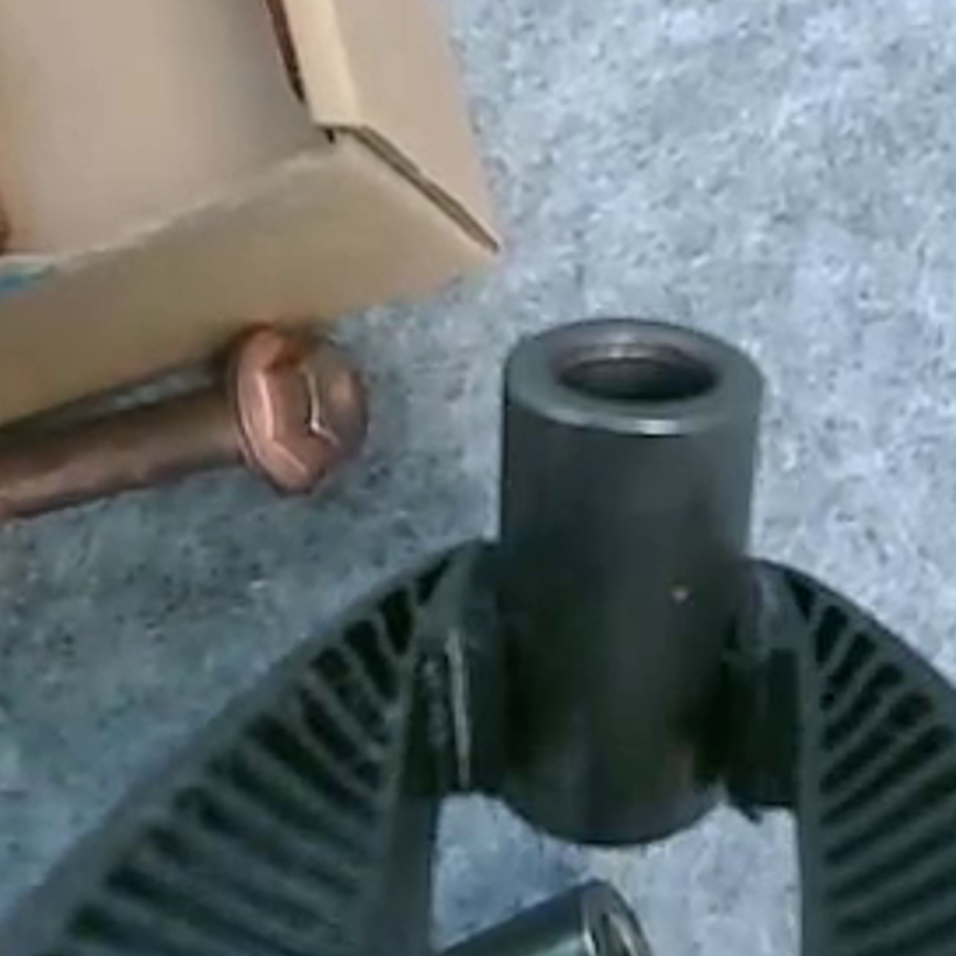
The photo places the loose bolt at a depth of 20 cm.
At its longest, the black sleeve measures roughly 4 cm.
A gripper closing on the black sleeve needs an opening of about 2 cm.
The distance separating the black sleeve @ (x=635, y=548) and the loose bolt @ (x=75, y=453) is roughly 11 cm.
